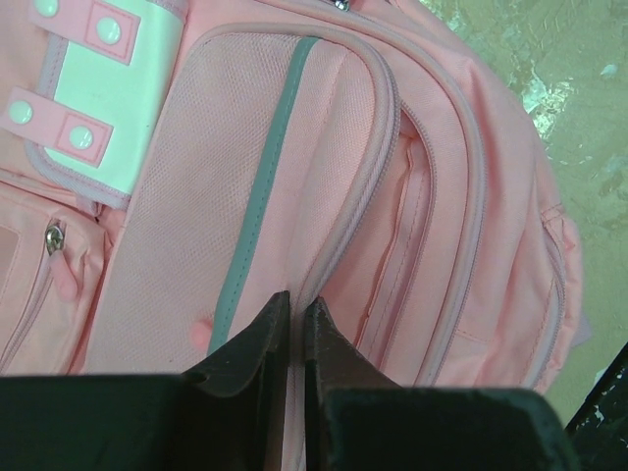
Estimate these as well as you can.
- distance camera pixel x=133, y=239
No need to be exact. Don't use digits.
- Nineteen centimetres.
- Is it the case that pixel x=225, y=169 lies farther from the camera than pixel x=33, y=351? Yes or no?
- No.
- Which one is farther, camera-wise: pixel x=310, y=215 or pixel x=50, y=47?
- Pixel x=50, y=47.
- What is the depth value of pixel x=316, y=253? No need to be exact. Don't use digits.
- Fourteen centimetres.
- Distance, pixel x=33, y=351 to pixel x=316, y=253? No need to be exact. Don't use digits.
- Nineteen centimetres.
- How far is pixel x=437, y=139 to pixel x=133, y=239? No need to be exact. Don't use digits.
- Sixteen centimetres.
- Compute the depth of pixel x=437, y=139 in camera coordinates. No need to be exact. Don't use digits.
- Eighteen centimetres.
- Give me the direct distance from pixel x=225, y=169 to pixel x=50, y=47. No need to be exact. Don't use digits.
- Thirteen centimetres.
